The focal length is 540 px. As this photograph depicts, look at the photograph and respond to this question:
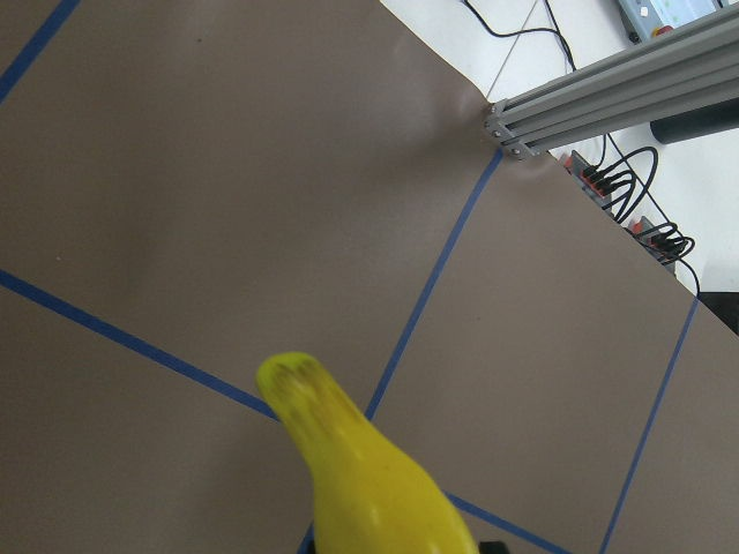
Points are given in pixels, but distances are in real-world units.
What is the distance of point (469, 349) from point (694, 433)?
42.4 centimetres

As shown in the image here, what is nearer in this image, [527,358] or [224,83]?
[224,83]

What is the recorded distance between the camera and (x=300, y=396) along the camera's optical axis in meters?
0.221

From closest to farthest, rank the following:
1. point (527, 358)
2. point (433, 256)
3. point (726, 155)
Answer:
point (433, 256), point (527, 358), point (726, 155)

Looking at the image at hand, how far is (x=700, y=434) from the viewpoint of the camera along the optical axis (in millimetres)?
770

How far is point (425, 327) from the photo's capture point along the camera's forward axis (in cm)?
56.1

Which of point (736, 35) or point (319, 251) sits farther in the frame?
point (319, 251)

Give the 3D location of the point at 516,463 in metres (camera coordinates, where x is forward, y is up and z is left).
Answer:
(0.618, -0.212, -0.169)

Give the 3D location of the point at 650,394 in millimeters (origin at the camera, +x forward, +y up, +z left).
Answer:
(721, -155, -378)

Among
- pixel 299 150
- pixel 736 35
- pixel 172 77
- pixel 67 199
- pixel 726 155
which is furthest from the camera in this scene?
pixel 726 155

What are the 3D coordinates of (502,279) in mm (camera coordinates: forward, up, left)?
(607, -1, -151)

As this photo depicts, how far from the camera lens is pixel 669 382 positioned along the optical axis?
0.738 metres

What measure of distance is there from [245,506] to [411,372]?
202 mm

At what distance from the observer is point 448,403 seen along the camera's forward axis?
1.885 ft

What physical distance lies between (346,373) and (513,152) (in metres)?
0.309

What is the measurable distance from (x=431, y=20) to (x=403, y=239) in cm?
32.8

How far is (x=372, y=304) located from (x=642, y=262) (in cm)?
40.5

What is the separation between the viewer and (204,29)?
1.510 ft

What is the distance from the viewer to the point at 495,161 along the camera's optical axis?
1.971ft

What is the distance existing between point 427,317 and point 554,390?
203mm

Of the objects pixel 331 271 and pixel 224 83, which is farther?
pixel 331 271

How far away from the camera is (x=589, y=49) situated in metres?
0.816

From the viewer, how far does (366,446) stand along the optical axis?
0.200 m
